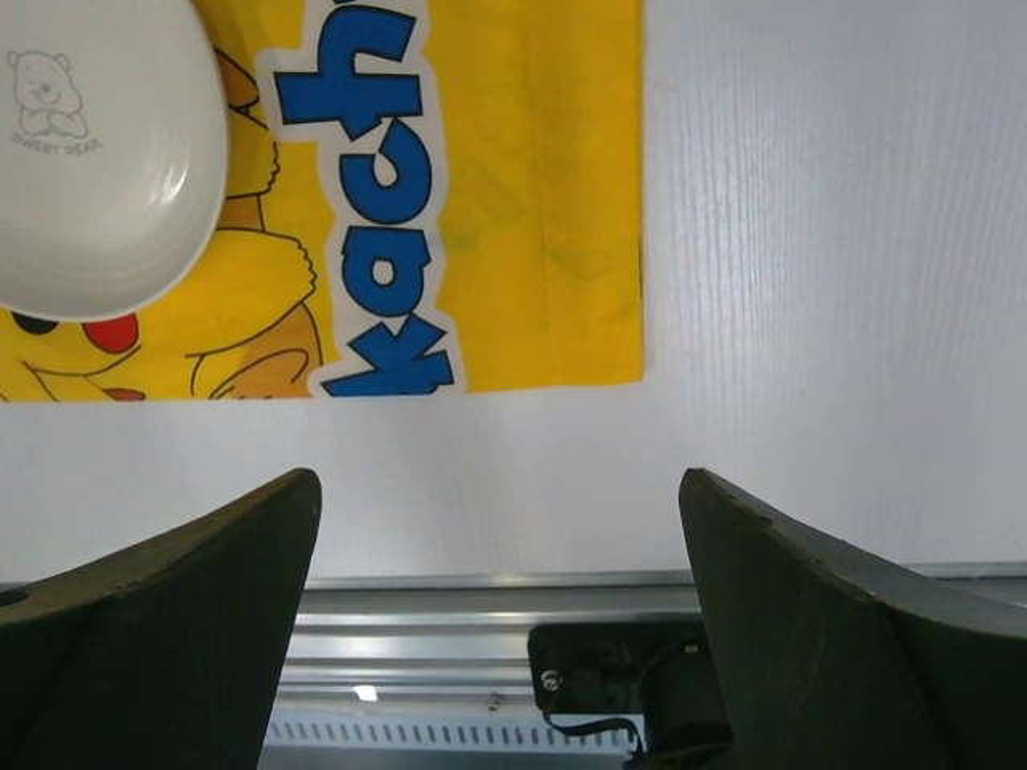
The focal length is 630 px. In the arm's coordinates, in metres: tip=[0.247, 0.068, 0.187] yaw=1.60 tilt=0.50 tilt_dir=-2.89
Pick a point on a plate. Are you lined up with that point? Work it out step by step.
Plate: pixel (113, 100)
Where the gripper would land: (545, 300)
Error right in the image ~ -0.202 m
Error up in the image ~ 0.091 m
Image right, in the arm's axes = (cos(yaw), sin(yaw)) = (cos(1.60), sin(1.60)) = (-0.029, 1.000)
Image up, in the arm's axes = (-sin(yaw), cos(yaw)) = (-1.000, -0.029)
Move = error right * image right + error up * image up = -0.202 * (-0.029, 1.000) + 0.091 * (-1.000, -0.029) = (-0.085, -0.205) m
New position = tip + move = (0.247, 0.068) + (-0.085, -0.205) = (0.162, -0.137) m
Distance to move = sqrt((-0.085)**2 + (-0.205)**2) = 0.222 m
Lined up (within 0.02 m)? 0.222 >= 0.02, so no
